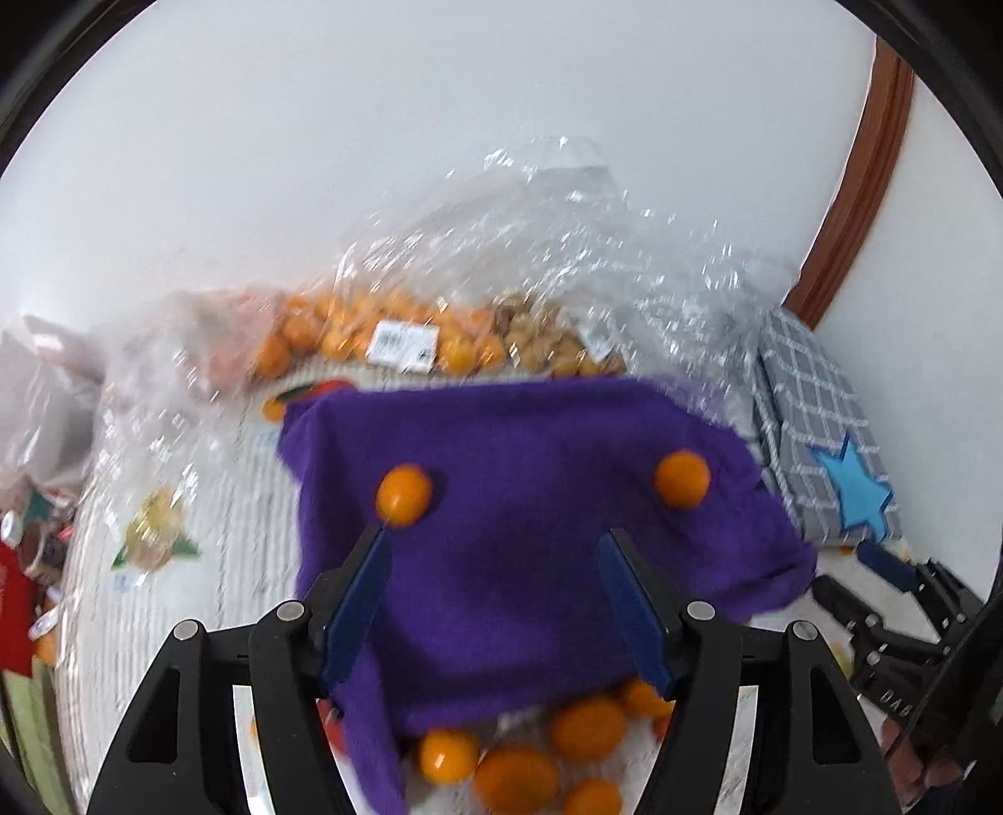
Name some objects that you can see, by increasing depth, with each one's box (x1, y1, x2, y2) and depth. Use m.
- orange fruit: [417, 730, 480, 786]; 0.129 m
- orange fruit: [550, 695, 626, 764]; 0.145 m
- orange fruit: [618, 677, 674, 718]; 0.159 m
- purple cloth: [280, 380, 816, 815]; 0.208 m
- orange fruit: [375, 464, 433, 528]; 0.218 m
- orange fruit: [654, 450, 711, 510]; 0.249 m
- orange fruit: [256, 335, 291, 379]; 0.290 m
- orange fruit: [282, 314, 323, 354]; 0.313 m
- orange fruit: [320, 329, 353, 362]; 0.315 m
- orange fruit: [352, 325, 375, 362]; 0.317 m
- orange fruit: [439, 337, 477, 377]; 0.317 m
- orange fruit: [284, 293, 311, 312]; 0.321 m
- orange fruit: [475, 334, 507, 370]; 0.333 m
- clear plastic bag: [320, 139, 796, 421]; 0.338 m
- gray checkered cushion: [748, 308, 902, 545]; 0.343 m

